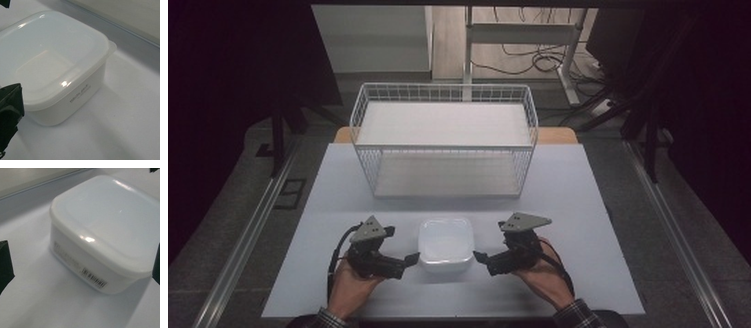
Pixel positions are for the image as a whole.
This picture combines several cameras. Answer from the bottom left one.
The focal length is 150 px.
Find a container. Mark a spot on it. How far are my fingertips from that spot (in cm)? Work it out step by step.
Where the fingertips would meet: pixel (85, 253), depth ~ 11.2 cm
Container: pixel (112, 233), depth ~ 13.7 cm
Forward = object depth - fingertip depth = 13.7 - 11.2 = 2.5 cm
Right of the fingertips ~ 2.7 cm
Down from the fingertips ~ -1.8 cm
Total distance = sqrt(forward**2 + right**2 + down**2) = sqrt(2.5**2 + 2.7**2 + (-1.8)**2) = 4.1 cm
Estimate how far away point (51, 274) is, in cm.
16.9
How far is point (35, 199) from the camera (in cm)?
24.0
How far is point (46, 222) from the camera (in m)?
0.21
